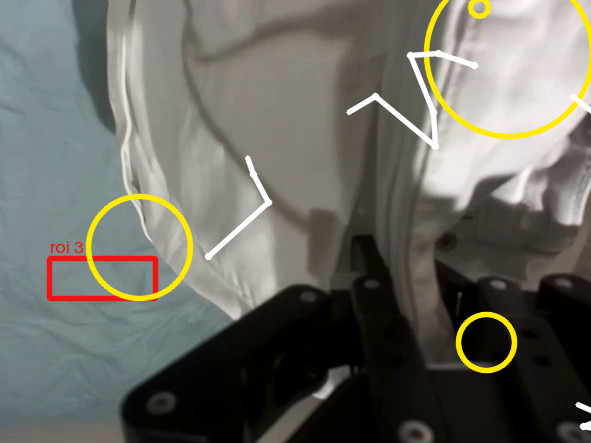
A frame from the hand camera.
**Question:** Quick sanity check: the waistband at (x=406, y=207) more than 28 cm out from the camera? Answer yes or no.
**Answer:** no

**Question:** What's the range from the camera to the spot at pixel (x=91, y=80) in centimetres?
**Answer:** 48.1 cm

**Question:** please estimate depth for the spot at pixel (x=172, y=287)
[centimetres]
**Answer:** 74.0 cm

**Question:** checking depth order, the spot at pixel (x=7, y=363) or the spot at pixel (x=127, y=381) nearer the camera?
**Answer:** the spot at pixel (x=7, y=363)

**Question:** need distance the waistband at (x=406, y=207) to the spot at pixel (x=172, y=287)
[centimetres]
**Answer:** 66.3 cm

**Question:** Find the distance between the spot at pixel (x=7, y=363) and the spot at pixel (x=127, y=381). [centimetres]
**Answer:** 21.3 cm

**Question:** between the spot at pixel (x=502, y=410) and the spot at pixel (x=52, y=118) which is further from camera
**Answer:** the spot at pixel (x=52, y=118)

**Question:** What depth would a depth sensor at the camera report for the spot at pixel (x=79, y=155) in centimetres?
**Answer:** 53.4 cm

